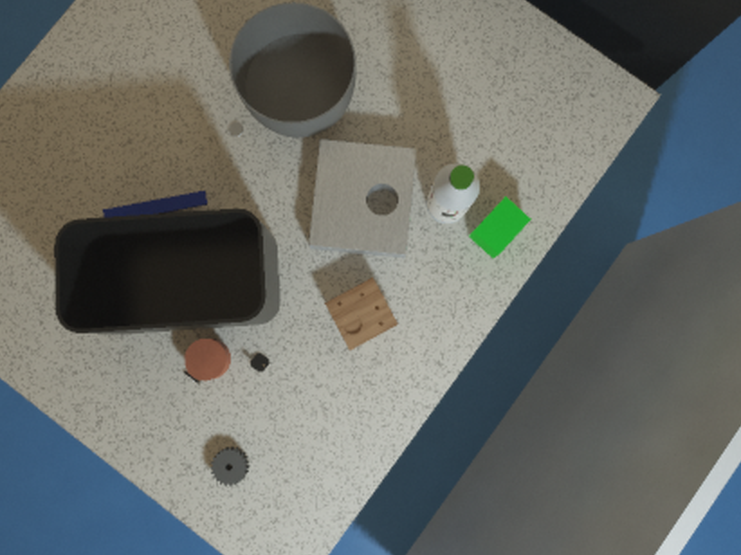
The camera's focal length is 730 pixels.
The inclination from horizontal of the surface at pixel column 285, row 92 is 0°.
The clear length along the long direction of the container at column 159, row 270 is 0.258 meters.
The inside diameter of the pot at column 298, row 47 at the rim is 0.175 meters.
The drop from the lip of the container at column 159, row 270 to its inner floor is 0.149 meters.
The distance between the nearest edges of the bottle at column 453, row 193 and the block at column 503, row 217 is 0.027 meters.
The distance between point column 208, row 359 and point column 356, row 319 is 0.219 meters.
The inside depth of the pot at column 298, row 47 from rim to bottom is 0.090 meters.
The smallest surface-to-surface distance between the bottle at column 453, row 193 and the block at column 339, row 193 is 0.024 meters.
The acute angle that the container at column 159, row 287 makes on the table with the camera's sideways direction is 4°.
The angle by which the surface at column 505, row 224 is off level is 0°.
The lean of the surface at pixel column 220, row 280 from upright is 90°.
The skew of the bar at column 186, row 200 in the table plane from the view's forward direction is 78°.
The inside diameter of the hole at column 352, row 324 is 0.027 meters.
